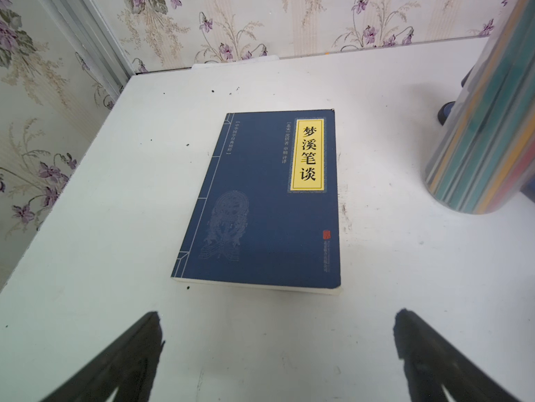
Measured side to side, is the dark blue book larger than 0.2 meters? No.
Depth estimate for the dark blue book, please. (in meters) 0.205 meters.
